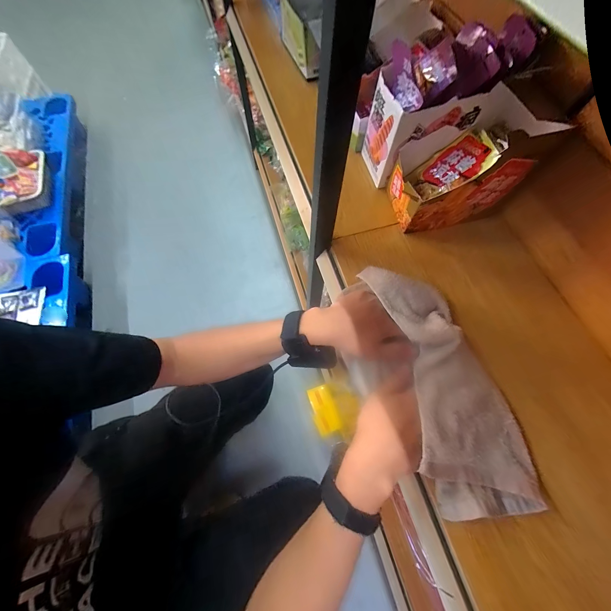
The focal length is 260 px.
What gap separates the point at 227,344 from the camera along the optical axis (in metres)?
0.356

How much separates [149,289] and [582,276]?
5.409 ft

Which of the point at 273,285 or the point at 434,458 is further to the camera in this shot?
the point at 273,285

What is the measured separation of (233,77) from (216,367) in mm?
1399

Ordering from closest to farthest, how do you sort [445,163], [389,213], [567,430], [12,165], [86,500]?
[86,500]
[567,430]
[445,163]
[389,213]
[12,165]

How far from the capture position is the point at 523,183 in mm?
378

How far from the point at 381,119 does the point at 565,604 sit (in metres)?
0.639

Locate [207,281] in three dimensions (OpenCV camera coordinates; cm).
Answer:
(-56.6, -14.0, 149.7)

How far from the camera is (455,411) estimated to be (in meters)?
0.308

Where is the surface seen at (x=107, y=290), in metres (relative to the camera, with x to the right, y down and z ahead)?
(-1.027, -0.079, 1.348)

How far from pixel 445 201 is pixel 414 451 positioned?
33.9 cm

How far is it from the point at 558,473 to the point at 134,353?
0.536 meters

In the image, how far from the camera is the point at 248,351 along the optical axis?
1.186 ft

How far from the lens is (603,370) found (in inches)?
13.58

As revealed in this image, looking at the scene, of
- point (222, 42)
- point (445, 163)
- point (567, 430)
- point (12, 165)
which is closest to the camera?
point (567, 430)

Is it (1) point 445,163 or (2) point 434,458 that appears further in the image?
(1) point 445,163

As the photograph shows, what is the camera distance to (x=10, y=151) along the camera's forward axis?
3.117 ft

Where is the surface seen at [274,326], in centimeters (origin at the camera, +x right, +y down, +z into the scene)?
(-4.3, 3.0, 36.1)

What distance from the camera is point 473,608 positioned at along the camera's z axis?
10.46 inches

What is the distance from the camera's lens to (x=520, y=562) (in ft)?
0.945

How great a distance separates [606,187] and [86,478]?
0.706 m

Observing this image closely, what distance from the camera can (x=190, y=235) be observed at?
1410mm

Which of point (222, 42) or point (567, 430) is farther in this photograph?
point (222, 42)
